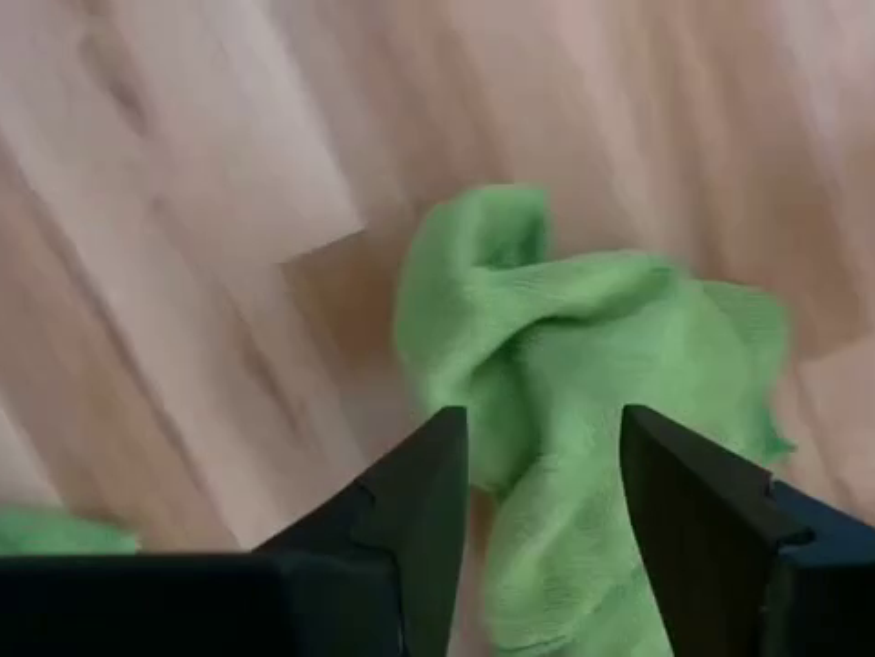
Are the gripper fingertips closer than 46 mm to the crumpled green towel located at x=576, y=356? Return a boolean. False
